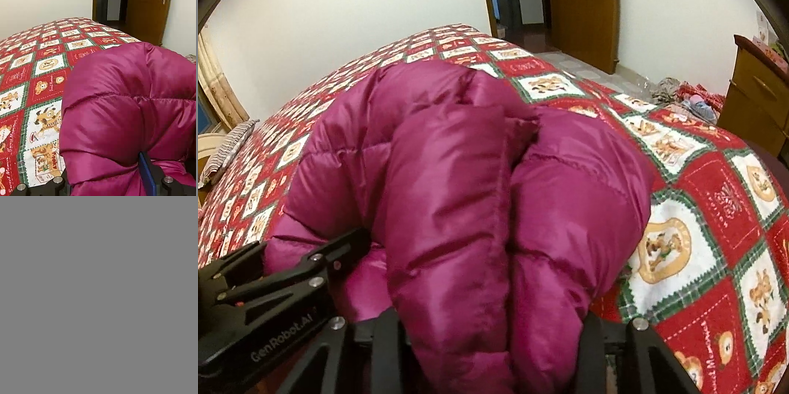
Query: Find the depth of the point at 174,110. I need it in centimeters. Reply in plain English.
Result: The camera is 9.6 centimeters from the point at 174,110.
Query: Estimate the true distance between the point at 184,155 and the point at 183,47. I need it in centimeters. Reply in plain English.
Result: I get 203.9 centimeters.
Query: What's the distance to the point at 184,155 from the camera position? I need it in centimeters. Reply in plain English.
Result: I'd say 10.4 centimeters.
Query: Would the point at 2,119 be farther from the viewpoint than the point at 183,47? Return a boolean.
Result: False
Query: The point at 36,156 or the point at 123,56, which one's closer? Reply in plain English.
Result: The point at 123,56 is nearer.
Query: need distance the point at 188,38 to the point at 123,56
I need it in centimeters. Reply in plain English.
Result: 202.1 centimeters or so.
